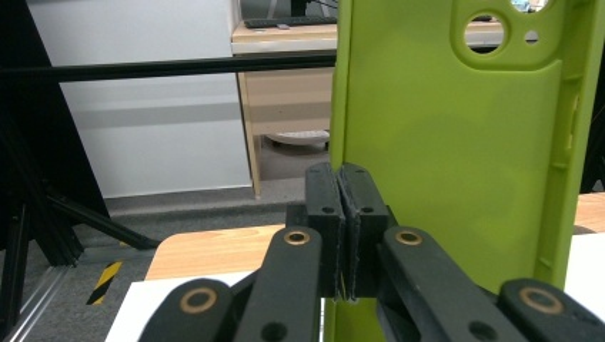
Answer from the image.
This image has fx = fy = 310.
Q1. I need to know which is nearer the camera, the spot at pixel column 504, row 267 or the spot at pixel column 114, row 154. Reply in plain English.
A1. The closer one is the spot at pixel column 504, row 267.

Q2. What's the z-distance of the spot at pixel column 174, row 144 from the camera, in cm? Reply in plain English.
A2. Roughly 132.5 cm.

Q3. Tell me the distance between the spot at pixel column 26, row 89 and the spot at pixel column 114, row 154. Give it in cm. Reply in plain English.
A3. My estimate is 43.5 cm.

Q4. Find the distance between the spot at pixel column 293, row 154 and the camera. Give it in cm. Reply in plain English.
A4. About 187.8 cm.

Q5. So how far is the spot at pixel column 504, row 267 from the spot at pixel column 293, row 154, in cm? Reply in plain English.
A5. Best guess: 173.4 cm.

